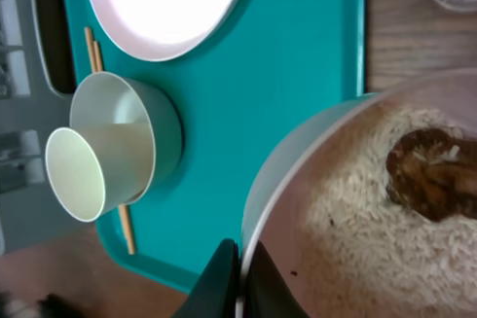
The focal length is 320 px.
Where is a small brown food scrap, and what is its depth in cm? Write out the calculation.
Pixel: (452, 173)
Edges: (449, 216), (452, 137)
Size in the image = sqrt((452 - 449)^2 + (216 - 137)^2) = 79 px
True size: about 2.8 cm
Distance from the camera = focal length * true size / size in the image = 320 * 2.8 / 79 = 11.3 cm
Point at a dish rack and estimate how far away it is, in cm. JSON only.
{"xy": [2, 79], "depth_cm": 31.6}
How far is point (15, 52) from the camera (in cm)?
32.5
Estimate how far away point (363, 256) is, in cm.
11.8
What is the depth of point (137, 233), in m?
0.359
